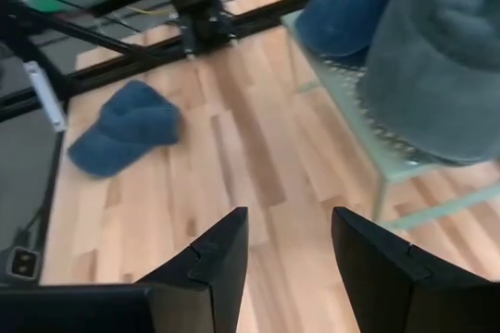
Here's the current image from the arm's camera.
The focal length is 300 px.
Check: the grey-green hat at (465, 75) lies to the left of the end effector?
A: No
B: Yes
A
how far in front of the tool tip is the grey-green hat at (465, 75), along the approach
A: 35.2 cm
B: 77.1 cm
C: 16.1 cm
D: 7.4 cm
C
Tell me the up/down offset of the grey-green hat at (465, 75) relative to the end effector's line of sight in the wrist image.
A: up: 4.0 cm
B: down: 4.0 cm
A
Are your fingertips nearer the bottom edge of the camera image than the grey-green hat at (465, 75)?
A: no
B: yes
B
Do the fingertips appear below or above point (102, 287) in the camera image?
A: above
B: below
A
